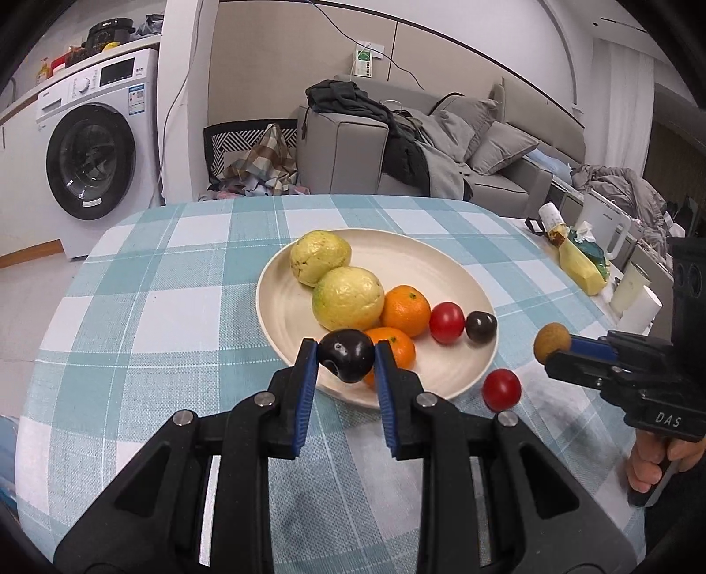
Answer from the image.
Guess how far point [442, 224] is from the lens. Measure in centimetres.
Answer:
39.9 centimetres
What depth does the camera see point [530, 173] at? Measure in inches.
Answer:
48.0 inches
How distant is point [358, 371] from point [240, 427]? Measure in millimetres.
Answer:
59 millimetres
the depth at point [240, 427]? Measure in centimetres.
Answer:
6.5 centimetres
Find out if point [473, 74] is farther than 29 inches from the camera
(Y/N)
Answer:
Y
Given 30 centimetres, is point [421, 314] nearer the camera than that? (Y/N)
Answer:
Y
